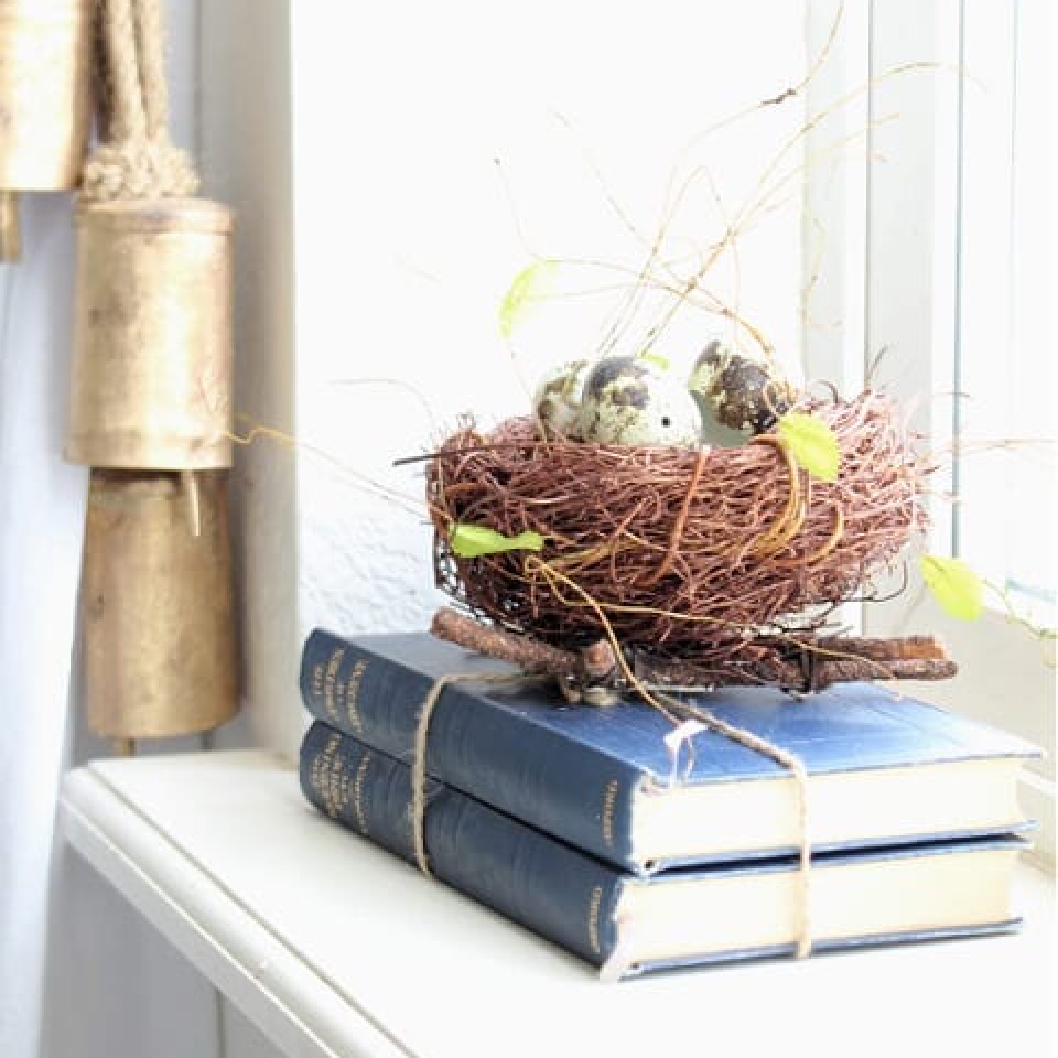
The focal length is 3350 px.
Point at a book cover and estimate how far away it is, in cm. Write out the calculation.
Pixel: (664, 761)
Edges: (307, 708), (1021, 807)
Size in pixels = √((1021 − 307)² + (807 − 708)²) = 721 px
Real size ≈ 19.4 cm
Depth = focal length × real size ÷ size in pixels = 3350 × 19.4 ÷ 721 = 90.1 cm
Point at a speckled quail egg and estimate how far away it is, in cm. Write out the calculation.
Pixel: (635, 406)
Edges: (583, 393), (699, 422)
Size in pixels = √((699 − 583)² + (422 − 393)²) = 120 px
Real size ≈ 3.4 cm
Depth = focal length × real size ÷ size in pixels = 3350 × 3.4 ÷ 120 = 94.9 cm
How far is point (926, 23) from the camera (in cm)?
109.6
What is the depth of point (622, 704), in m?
0.938
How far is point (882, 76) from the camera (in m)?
1.114
